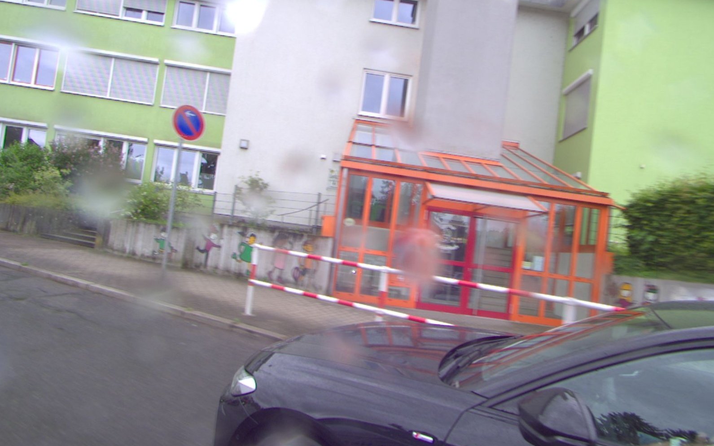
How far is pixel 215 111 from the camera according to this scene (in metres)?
18.8

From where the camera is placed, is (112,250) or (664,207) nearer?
(664,207)

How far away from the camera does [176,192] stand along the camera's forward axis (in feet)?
54.8

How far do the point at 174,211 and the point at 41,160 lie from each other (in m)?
5.47

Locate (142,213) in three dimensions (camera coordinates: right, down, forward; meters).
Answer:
(-5.71, -0.23, 12.08)

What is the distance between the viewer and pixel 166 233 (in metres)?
11.1

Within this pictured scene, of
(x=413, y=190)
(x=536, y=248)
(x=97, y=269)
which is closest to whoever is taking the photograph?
(x=97, y=269)

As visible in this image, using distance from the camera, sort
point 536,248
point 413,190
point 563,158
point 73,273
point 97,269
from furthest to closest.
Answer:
point 563,158, point 536,248, point 413,190, point 97,269, point 73,273

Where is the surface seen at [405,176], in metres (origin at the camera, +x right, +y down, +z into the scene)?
(1.06, -0.97, 9.47)

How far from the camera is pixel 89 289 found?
737 cm

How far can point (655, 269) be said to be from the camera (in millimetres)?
8928

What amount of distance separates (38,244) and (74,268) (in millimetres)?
4202

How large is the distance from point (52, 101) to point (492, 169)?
17780 mm

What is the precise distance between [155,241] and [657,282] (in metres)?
11.1

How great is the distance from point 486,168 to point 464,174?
171 cm

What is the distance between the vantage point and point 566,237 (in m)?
12.9

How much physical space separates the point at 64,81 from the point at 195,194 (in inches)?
274

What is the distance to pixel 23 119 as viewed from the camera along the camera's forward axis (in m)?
18.5

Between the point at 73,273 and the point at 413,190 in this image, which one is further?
the point at 413,190

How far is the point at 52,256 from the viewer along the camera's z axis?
10.3m

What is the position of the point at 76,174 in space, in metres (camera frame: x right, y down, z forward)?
(-9.98, -1.67, 16.34)

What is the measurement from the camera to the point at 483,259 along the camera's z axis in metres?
11.7
